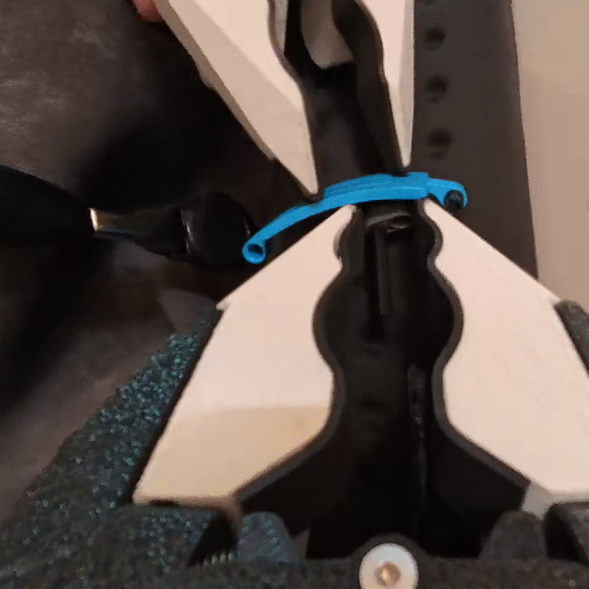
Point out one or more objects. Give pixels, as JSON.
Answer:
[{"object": "small dark pin", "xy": [456, 200]}]

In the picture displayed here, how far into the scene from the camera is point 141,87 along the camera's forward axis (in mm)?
186

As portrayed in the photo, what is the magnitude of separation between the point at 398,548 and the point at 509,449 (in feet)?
0.068

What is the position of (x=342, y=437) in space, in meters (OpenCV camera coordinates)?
(0.008, 0.021, 0.075)

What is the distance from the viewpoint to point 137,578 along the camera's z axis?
0.205 ft

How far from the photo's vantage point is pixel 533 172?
0.155 m

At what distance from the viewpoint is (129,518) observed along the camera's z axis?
0.068 meters

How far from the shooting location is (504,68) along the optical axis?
6.12 inches

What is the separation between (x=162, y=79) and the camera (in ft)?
0.625

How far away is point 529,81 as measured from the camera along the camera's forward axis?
6.41 inches

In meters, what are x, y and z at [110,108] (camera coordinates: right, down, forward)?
(-0.059, -0.065, 0.183)

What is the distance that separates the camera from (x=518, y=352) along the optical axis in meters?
0.079
